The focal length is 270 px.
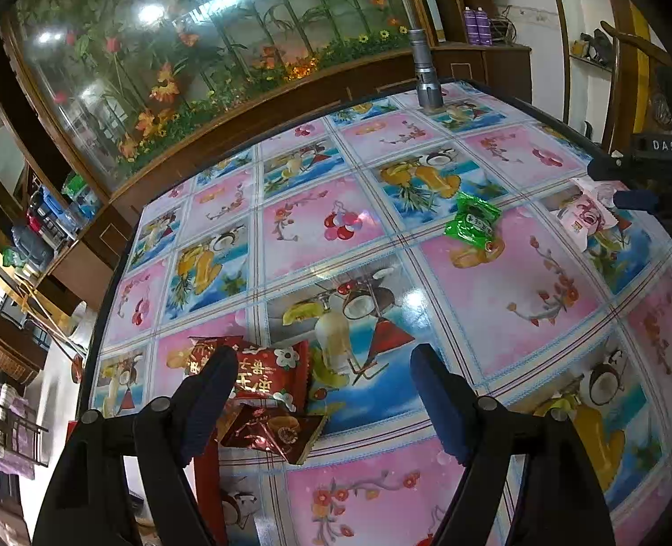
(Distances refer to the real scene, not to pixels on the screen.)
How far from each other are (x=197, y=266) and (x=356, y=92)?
1.13 meters

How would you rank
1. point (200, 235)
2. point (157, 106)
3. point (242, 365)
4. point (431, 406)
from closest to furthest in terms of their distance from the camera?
point (431, 406) → point (242, 365) → point (200, 235) → point (157, 106)

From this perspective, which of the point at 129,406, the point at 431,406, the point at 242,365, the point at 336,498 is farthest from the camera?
the point at 129,406

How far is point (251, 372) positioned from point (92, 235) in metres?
1.43

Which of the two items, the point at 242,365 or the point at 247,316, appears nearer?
the point at 242,365

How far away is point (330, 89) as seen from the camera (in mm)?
1013

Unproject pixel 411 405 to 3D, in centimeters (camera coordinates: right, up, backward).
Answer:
(4.9, -8.4, -15.7)

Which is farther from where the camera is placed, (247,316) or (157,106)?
(157,106)

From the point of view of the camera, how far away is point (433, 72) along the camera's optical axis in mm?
357

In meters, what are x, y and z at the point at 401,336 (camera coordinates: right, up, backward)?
(0.047, -0.045, -0.188)

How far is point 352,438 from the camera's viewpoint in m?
0.15

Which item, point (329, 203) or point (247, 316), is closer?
point (247, 316)

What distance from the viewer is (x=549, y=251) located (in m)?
0.18

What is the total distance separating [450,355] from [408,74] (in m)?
1.35

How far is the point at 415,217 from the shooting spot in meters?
0.25

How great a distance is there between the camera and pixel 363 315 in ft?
0.68

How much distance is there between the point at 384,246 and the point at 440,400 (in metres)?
0.17

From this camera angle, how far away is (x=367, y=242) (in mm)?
252

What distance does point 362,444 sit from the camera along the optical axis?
149 mm

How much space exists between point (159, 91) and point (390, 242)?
48.66 inches

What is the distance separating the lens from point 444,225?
0.776 ft

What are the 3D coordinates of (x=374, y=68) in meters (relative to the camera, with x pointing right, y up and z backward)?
(0.187, 0.924, -0.985)

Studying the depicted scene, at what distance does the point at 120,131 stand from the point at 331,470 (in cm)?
145.7
